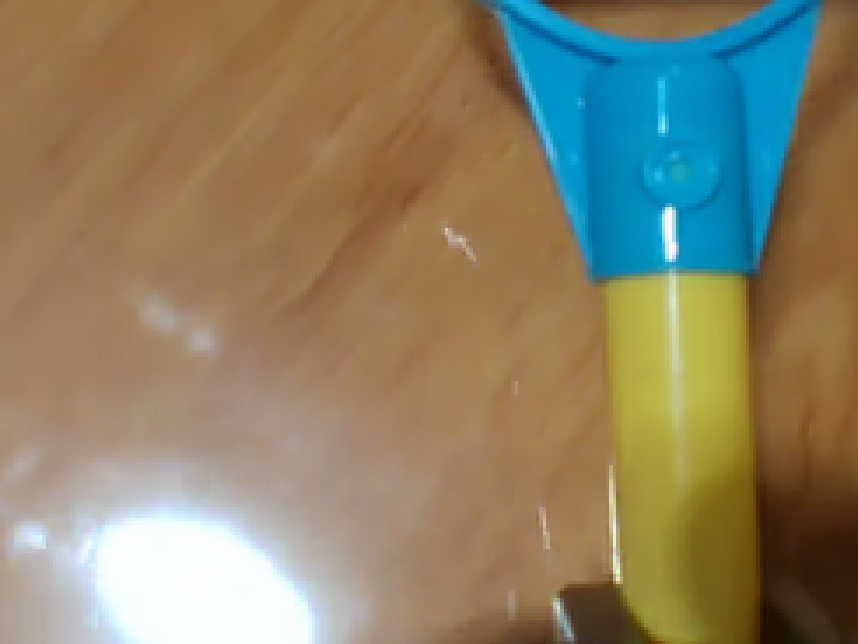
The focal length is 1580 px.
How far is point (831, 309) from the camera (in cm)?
28.4
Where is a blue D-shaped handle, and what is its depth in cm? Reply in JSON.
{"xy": [667, 92], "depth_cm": 17.1}
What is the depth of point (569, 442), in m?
0.28
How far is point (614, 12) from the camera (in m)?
0.29
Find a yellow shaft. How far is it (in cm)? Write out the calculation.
Position in the image: (681, 425)
Opposite edges: (615, 495), (755, 489)
Size in the image = √((755 − 615)² + (495 − 489)²) = 140 px
Real size ≈ 1.5 cm
Depth = focal length × real size ÷ size in the image = 1580 × 1.5 ÷ 140 = 16.9 cm
